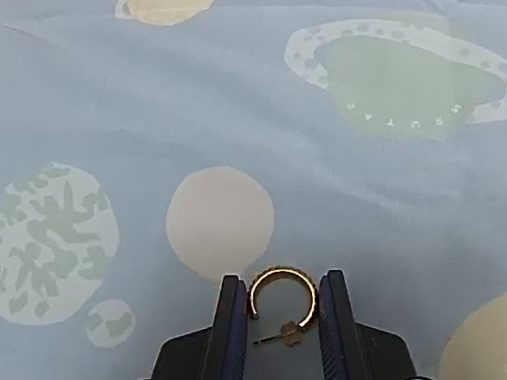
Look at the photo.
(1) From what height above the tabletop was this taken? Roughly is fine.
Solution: Approx. 127 mm
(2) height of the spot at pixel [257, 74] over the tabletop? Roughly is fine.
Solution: Approx. 0 mm
